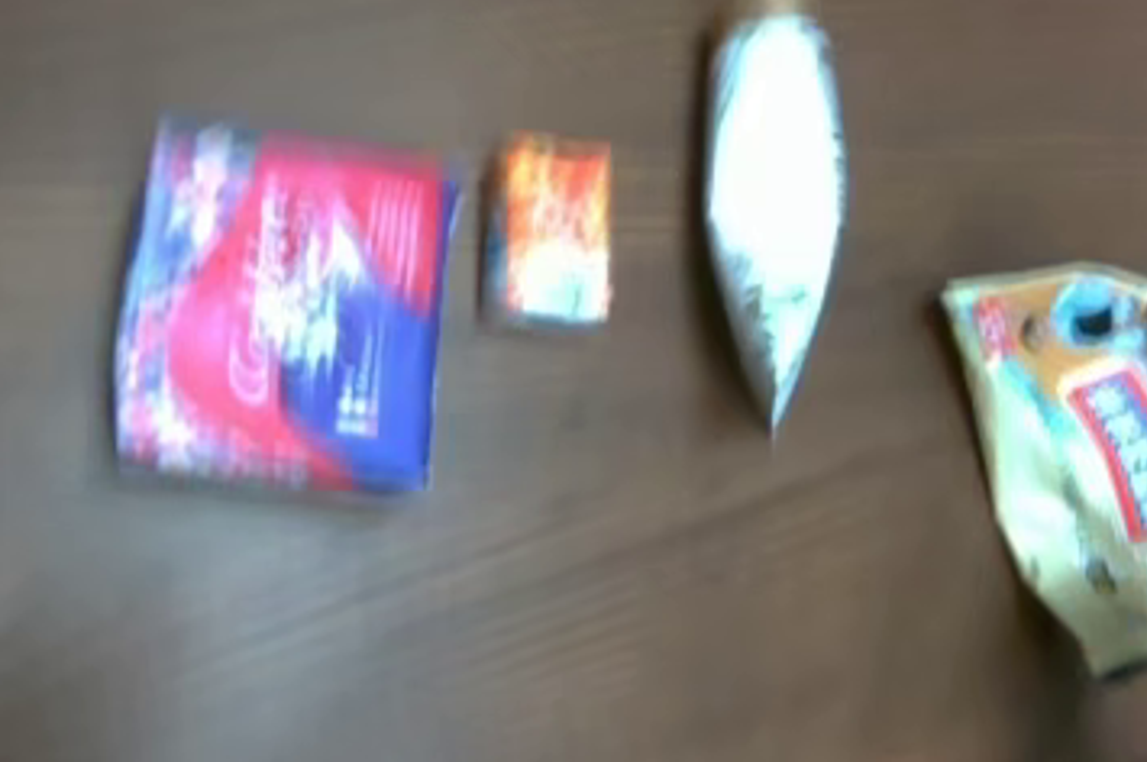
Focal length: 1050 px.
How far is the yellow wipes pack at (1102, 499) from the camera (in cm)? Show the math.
Physical span ≈ 20.2 cm
Edges: (1042, 272), (1145, 662)
Span in pixels = √((1145 − 1042)² + (662 − 272)²) = 403 px
Distance from the camera = focal length × physical span ÷ span in pixels = 1050 × 20.2 ÷ 403 = 52.6 cm
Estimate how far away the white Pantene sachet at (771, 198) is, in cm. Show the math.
Physical span ≈ 6.5 cm
Edges: (705, 198), (844, 198)
Span in pixels = 844 − 705 = 139 px
Distance from the camera = focal length × physical span ÷ span in pixels = 1050 × 6.5 ÷ 139 = 49.1 cm
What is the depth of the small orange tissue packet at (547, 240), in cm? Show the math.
Physical span ≈ 8.6 cm
Edges: (547, 137), (547, 324)
Span in pixels = 324 − 137 = 187 px
Distance from the camera = focal length × physical span ÷ span in pixels = 1050 × 8.6 ÷ 187 = 48.3 cm
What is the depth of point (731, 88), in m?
0.493
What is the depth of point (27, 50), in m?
0.439
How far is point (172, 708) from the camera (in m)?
0.417
